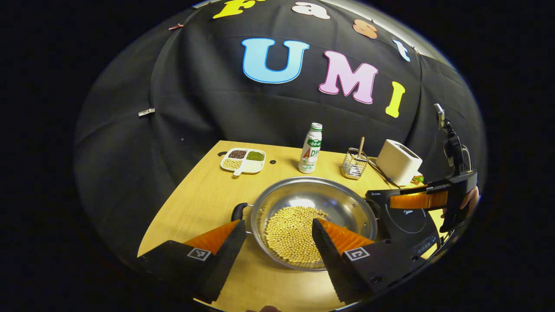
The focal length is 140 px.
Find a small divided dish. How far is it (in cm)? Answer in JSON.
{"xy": [251, 166], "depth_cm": 49.6}
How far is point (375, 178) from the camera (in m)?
0.516
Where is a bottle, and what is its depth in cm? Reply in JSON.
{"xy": [313, 140], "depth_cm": 45.2}
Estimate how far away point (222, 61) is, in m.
0.480
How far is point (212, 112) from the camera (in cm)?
62.1
